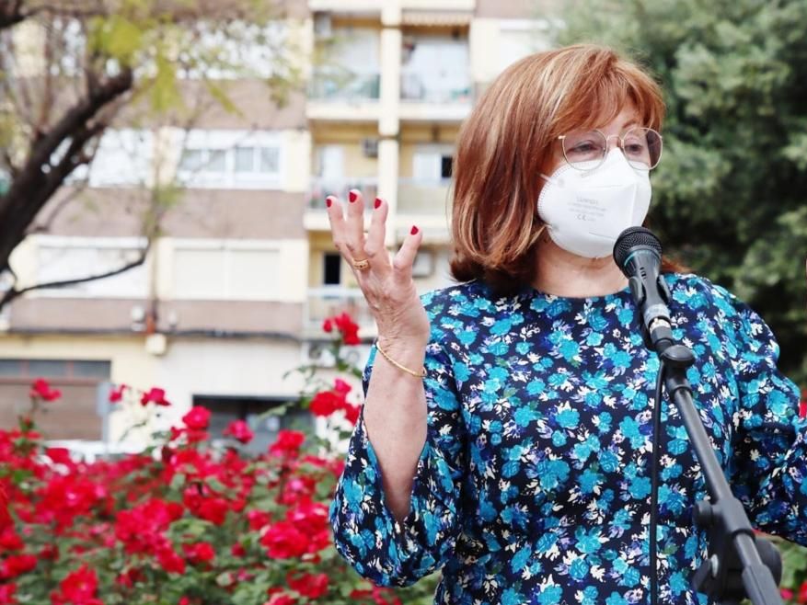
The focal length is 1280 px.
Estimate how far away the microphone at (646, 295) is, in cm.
194.1
